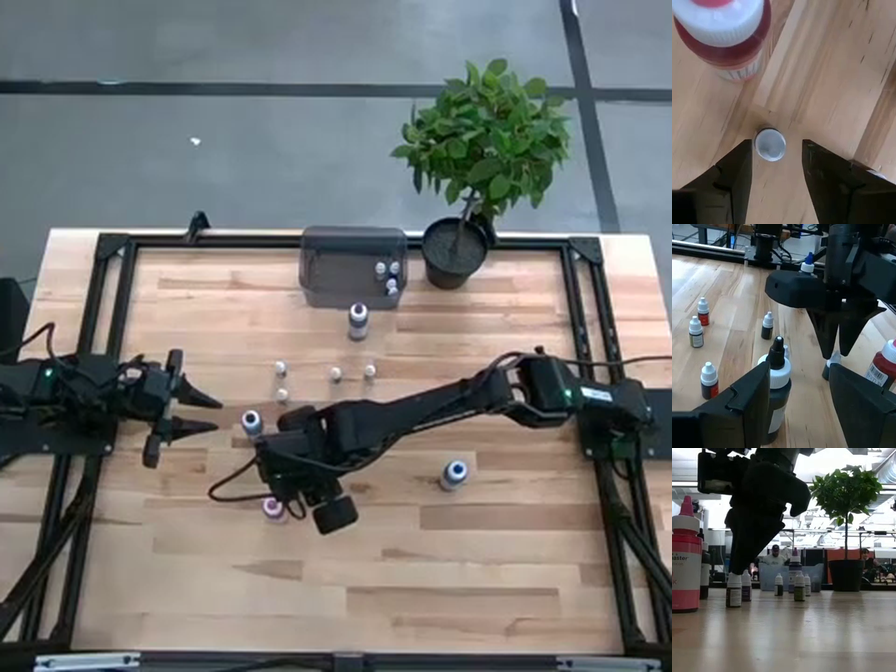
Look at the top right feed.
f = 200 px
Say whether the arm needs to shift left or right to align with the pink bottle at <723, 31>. left
